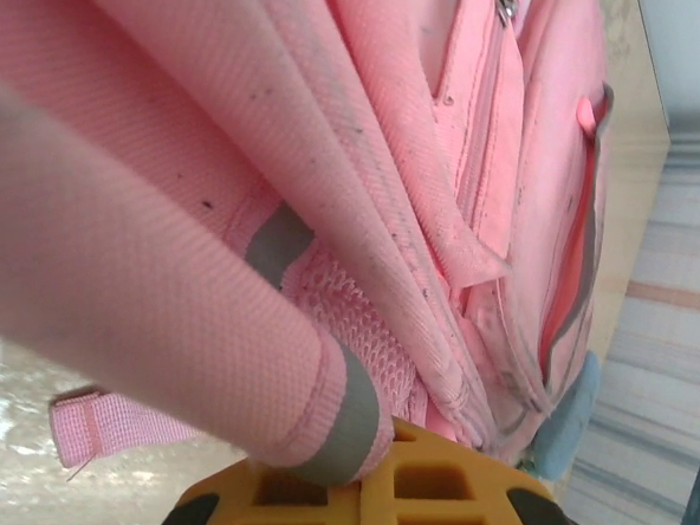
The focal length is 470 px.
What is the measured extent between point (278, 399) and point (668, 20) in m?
0.783

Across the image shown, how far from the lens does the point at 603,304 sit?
61.4cm

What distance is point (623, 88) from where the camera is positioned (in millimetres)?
518

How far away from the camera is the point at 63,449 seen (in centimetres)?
16.7

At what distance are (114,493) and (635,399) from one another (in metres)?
0.737

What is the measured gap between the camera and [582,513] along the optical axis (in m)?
0.679

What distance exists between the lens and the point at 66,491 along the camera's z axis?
0.171 metres

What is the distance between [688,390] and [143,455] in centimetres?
74.1

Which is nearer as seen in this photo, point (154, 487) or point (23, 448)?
point (23, 448)

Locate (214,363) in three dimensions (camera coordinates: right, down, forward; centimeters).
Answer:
(-1.5, 1.2, 5.3)

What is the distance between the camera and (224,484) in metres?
0.067

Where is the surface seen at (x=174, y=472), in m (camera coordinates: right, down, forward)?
(-0.077, 0.092, 0.201)

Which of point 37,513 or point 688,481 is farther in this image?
point 688,481

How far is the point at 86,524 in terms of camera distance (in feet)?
0.584

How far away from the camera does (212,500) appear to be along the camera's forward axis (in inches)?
2.46

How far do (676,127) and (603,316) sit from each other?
15.58 inches

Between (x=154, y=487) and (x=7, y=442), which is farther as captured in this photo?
(x=154, y=487)

